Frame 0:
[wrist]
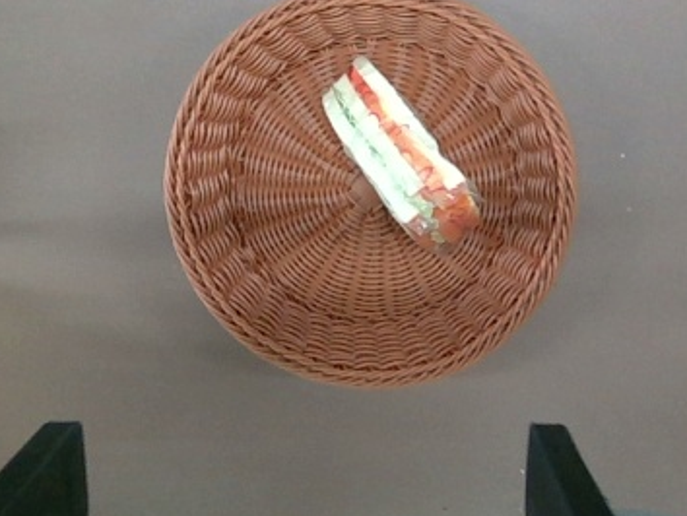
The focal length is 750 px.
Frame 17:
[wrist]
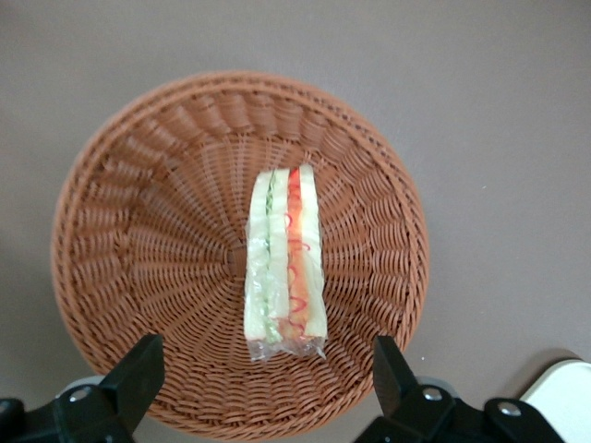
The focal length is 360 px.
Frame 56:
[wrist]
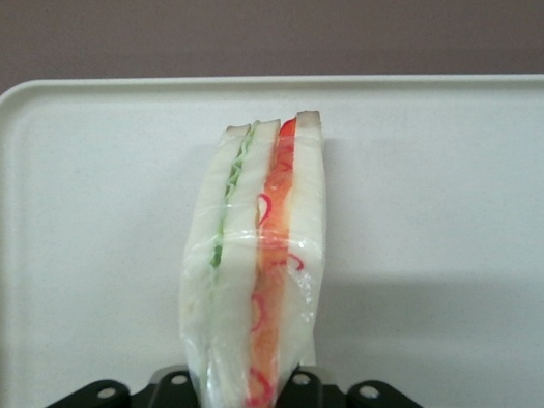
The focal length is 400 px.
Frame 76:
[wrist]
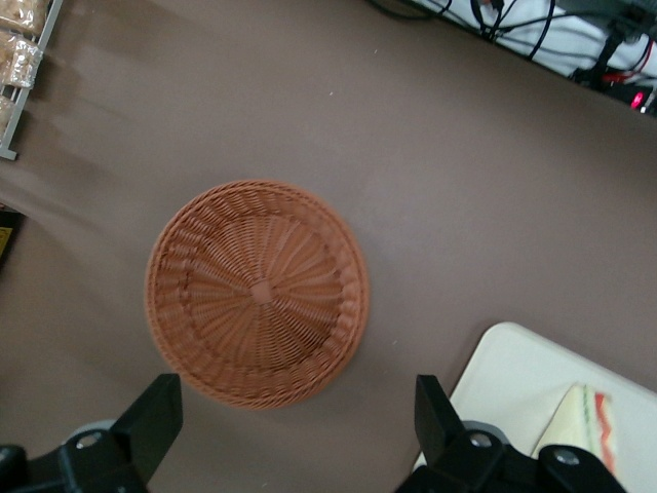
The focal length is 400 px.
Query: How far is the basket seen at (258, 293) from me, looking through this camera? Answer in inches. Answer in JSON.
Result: {"answer_in": 21.7}
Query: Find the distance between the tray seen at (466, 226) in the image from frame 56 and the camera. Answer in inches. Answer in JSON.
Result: {"answer_in": 8.5}
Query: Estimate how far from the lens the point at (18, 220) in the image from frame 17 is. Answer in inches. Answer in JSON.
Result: {"answer_in": 13.0}
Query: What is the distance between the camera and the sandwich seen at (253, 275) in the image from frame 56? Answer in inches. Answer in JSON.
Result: {"answer_in": 4.9}
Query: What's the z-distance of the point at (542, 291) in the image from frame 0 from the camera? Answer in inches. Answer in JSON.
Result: {"answer_in": 21.3}
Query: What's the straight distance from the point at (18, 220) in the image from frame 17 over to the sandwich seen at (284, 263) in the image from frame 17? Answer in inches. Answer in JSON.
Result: {"answer_in": 10.4}
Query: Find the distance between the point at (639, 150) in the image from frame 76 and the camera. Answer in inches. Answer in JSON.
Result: {"answer_in": 20.5}
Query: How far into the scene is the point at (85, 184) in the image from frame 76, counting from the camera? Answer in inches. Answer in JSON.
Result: {"answer_in": 23.3}
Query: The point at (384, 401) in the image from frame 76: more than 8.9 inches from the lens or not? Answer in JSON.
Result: {"answer": true}
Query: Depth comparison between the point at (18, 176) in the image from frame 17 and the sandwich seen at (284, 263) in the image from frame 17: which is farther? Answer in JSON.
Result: {"answer": "point at (18, 176) in the image from frame 17"}
